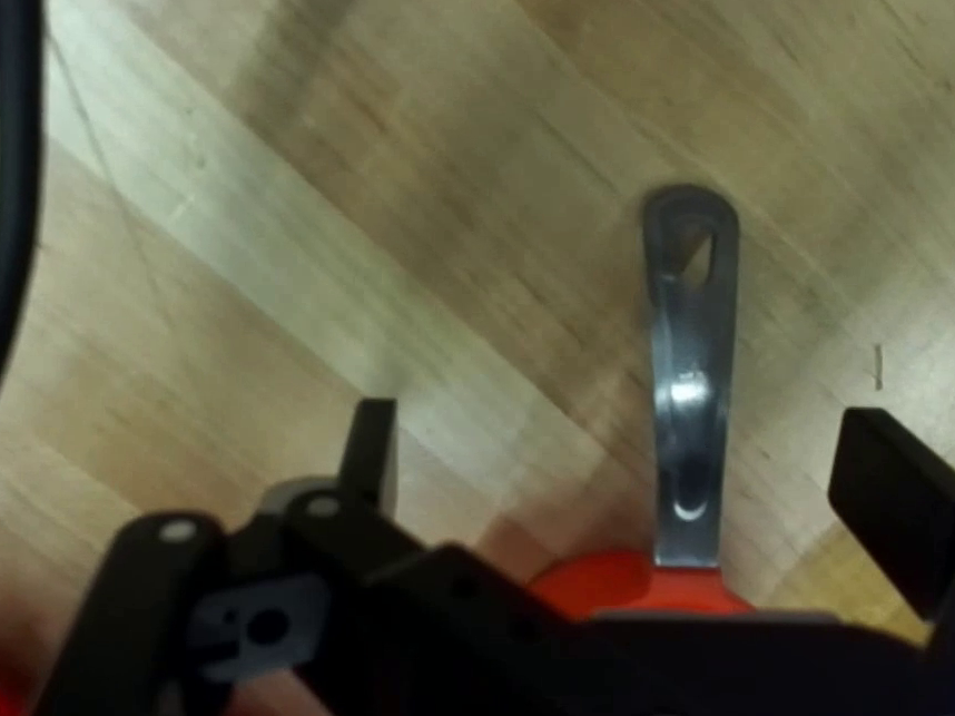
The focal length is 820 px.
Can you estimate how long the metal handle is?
0.077 m
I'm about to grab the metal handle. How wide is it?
0.015 m
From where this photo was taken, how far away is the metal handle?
0.167 m
